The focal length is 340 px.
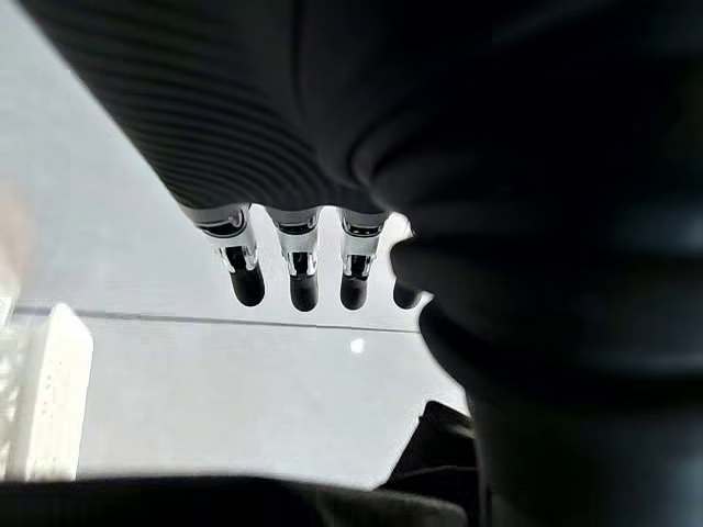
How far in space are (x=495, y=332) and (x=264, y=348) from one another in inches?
23.42

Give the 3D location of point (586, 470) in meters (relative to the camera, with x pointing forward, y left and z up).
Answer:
(0.068, -0.045, -0.037)

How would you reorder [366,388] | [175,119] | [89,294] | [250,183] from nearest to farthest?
[175,119] → [250,183] → [89,294] → [366,388]

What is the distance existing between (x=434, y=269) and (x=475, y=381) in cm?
2.7

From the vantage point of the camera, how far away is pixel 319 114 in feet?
0.204

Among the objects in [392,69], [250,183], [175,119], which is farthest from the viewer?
[250,183]

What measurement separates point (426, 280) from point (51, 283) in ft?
1.955

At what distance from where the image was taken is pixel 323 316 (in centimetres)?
69.5

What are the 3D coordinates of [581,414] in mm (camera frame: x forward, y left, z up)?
(64, -41, -24)

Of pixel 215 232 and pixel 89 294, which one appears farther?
pixel 89 294

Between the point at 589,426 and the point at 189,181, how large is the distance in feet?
0.352

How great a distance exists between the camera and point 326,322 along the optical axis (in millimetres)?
698

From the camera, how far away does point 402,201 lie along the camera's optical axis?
0.232 ft

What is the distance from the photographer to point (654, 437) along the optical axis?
0.061 m

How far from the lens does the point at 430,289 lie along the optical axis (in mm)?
82

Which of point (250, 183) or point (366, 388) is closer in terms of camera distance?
point (250, 183)

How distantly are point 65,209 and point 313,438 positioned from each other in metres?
0.542

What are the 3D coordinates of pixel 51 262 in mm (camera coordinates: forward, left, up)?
(481, 432, 29)

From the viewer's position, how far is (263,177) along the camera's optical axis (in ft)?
0.288

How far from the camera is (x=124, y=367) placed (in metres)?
0.492

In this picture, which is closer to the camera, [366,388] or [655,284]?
[655,284]

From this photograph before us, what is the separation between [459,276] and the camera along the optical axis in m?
0.069

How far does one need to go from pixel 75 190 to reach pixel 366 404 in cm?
61.9
